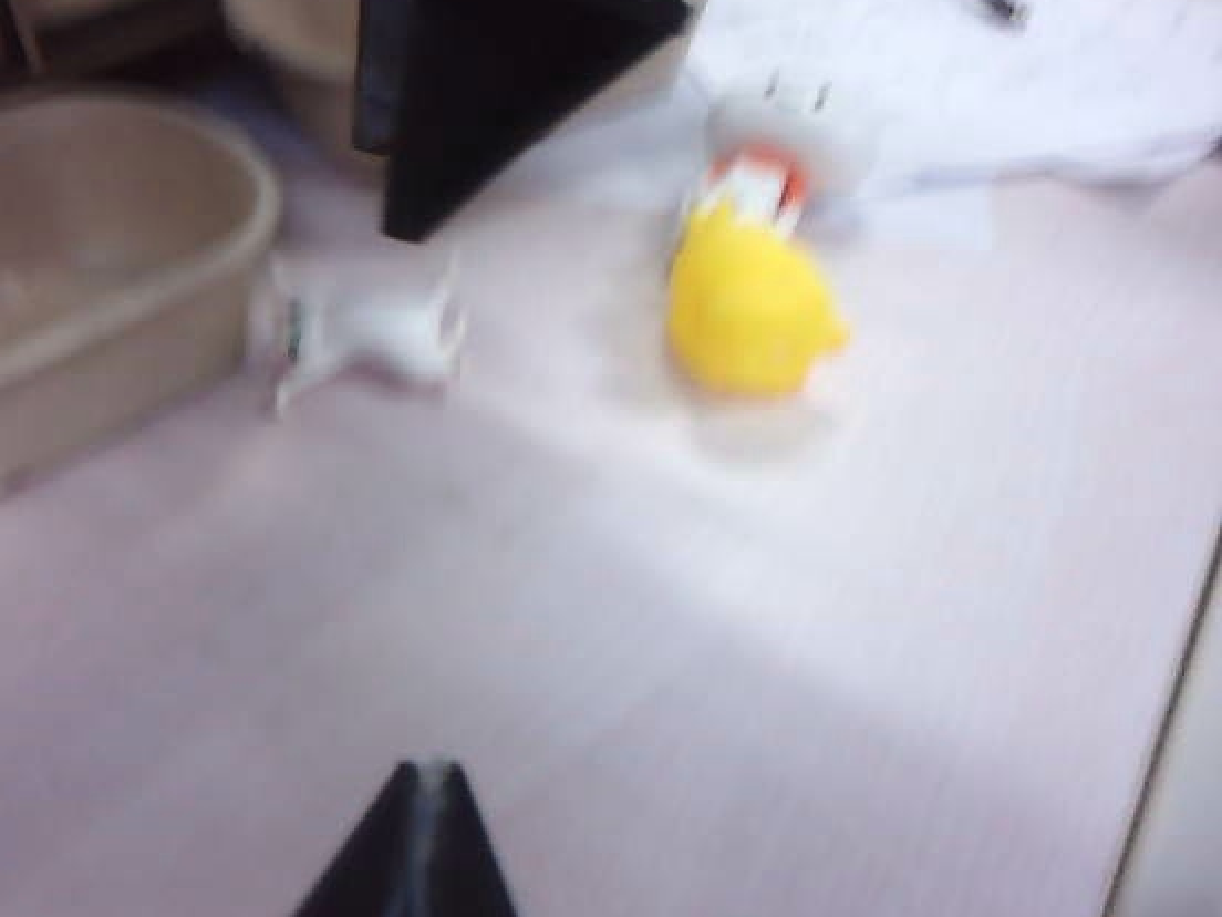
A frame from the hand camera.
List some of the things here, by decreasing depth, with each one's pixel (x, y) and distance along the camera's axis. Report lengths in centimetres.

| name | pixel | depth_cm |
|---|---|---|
| white toy figure | [833, 131] | 31.4 |
| white toy figure | [412, 337] | 28.8 |
| yellow toy | [751, 311] | 24.7 |

